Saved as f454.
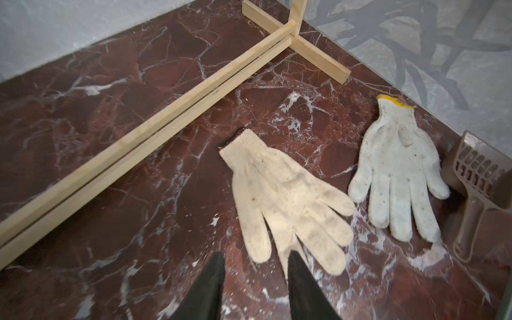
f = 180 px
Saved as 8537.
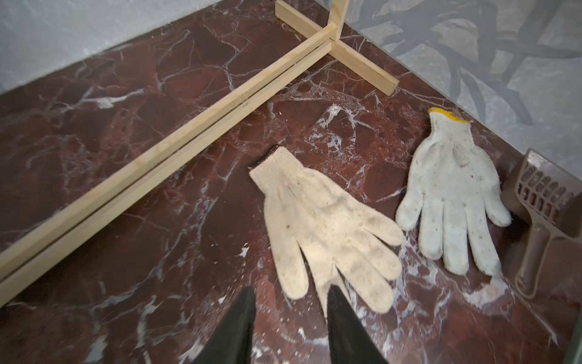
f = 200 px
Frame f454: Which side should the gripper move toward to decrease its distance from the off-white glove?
right
